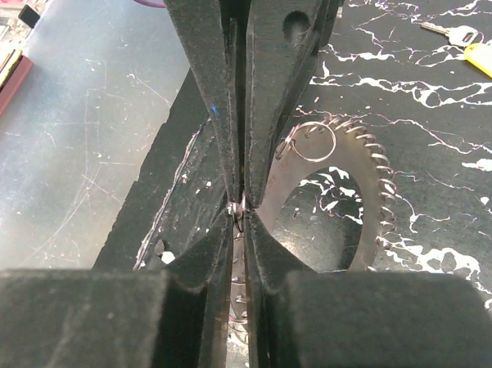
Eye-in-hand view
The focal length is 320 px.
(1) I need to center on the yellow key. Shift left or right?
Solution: Right.
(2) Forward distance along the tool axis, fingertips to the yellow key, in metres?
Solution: Roughly 0.207 meters.
